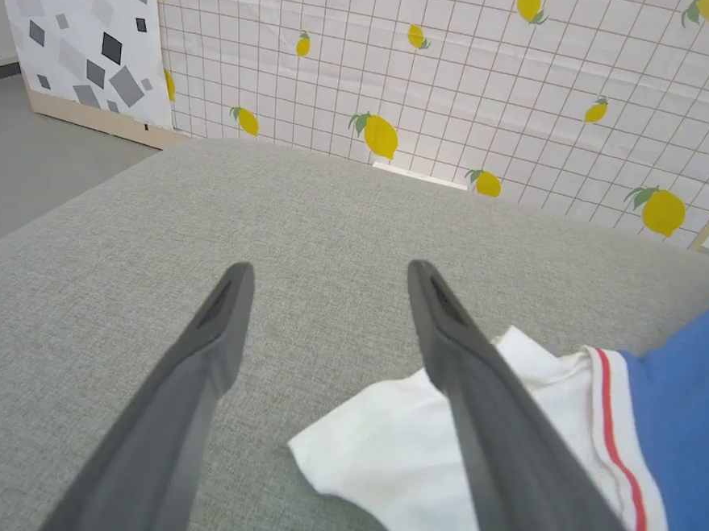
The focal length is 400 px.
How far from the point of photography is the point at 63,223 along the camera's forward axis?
26.3cm

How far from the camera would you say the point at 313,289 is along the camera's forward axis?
0.238 metres

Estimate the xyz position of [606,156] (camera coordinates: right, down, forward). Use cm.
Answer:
(48.2, -21.0, 77.8)

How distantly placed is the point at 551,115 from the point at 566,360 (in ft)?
2.278

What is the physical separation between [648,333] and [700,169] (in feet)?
2.317

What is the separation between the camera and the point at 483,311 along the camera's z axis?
24.4 cm

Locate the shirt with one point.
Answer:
(689, 437)

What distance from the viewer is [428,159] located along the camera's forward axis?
87.4 centimetres

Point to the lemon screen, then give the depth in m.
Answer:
(447,67), 0.757 m

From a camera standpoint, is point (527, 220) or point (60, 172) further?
point (60, 172)

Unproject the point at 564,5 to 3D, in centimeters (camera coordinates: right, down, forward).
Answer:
(35.3, -43.9, 65.8)

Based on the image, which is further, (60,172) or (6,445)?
(60,172)

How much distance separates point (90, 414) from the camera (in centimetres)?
16.1

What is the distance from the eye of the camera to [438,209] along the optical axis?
1.117 ft

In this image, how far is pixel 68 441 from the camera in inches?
5.99

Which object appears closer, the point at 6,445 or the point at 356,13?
the point at 6,445

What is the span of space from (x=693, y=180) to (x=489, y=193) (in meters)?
0.358

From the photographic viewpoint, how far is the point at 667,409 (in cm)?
19.4

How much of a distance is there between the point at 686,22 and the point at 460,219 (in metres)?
0.639
